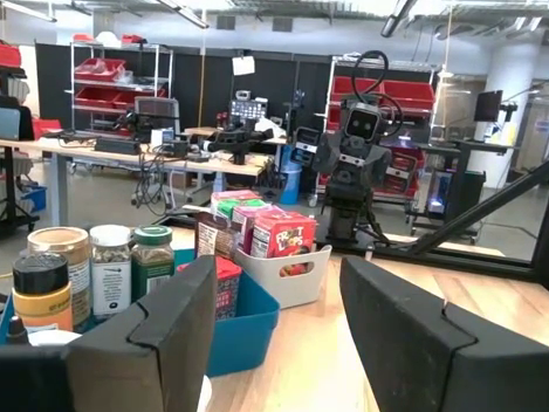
Q1. How far away does point (321, 52) sit from the point where this was shot? Write numbers in words.
A1. Sixteen feet

Q2. Estimate the camera's range to point (275, 70). Write numbers in words.
A2. Fifteen feet

Q3. From the camera's point of view, how much farther is point (189, 63) than point (128, 288)? Write numbers in words.
A3. Fourteen feet

Q4. Is distance camera to point (426, 269) smaller than 5.3 feet? (Y/N)
A4. Y

Q5. Give the depth of point (11, 105) relative to the camera. Write numbers in words.
A5. Seven feet

Q6. Work out how far point (11, 105) is from point (275, 70). Write numbers in words.
A6. Ten feet

Q7. Tell me if point (288, 379) is nearer to the camera than 0.5 feet. (Y/N)
A7. N

